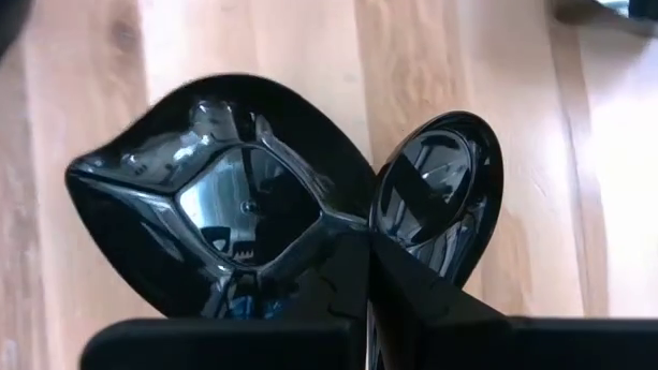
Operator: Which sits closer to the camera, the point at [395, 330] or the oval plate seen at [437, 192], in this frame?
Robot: The point at [395, 330].
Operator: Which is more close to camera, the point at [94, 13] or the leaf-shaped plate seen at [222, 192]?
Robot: The leaf-shaped plate seen at [222, 192].
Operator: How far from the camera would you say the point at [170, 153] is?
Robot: 105 millimeters.
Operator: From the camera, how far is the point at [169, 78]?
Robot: 139 millimeters.
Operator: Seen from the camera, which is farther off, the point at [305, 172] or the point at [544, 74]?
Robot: The point at [544, 74].
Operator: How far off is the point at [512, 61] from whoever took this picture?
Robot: 155 millimeters.
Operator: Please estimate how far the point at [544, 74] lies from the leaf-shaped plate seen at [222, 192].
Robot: 151 millimeters.
